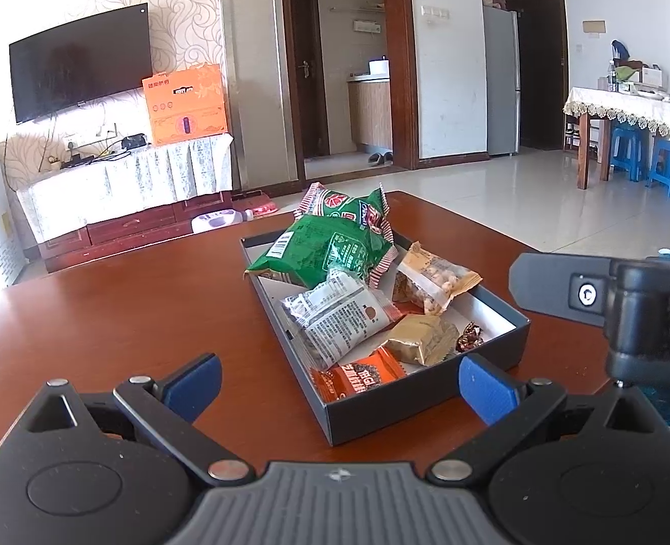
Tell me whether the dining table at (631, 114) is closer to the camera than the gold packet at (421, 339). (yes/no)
No
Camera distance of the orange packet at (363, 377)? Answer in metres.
0.260 metres
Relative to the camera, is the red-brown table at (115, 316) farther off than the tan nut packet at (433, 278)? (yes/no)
Yes
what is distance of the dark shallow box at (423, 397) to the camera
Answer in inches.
9.6 inches
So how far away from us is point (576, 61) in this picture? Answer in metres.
3.158 metres
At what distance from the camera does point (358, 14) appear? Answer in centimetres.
332.8 centimetres
